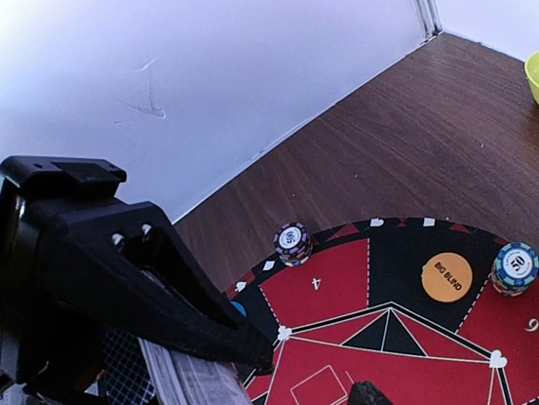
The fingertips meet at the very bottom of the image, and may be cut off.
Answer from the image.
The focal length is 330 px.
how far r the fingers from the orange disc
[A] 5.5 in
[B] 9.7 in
[B]

